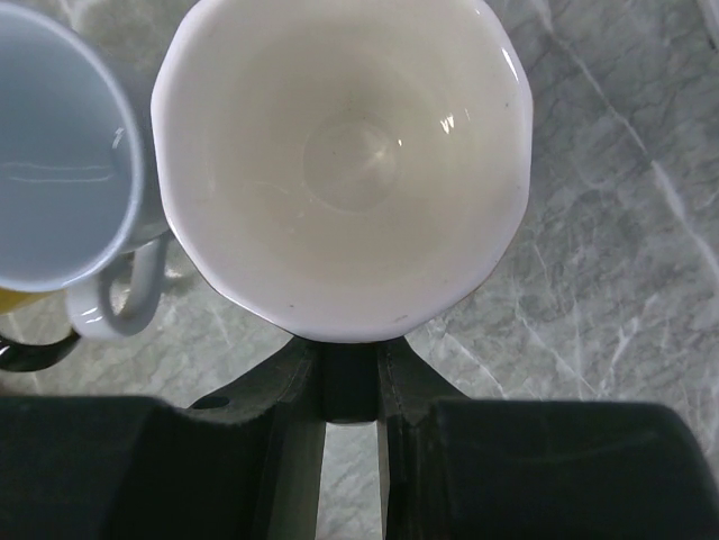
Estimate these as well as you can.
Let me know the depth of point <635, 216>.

approx. 22 cm

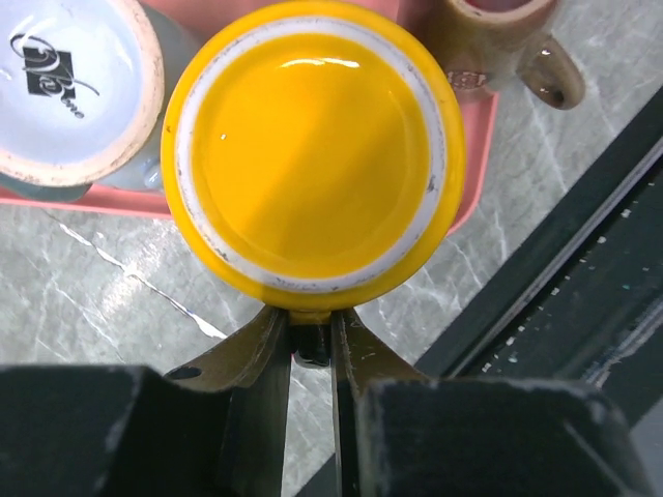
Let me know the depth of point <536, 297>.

approx. 25 cm

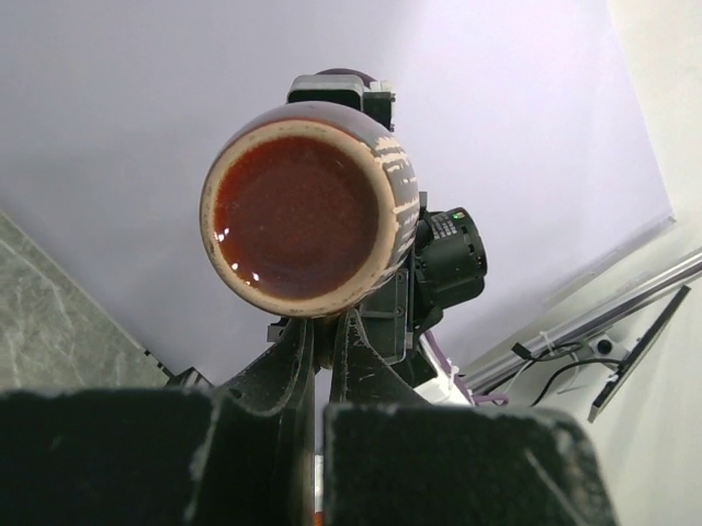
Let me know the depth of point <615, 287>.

approx. 79 cm

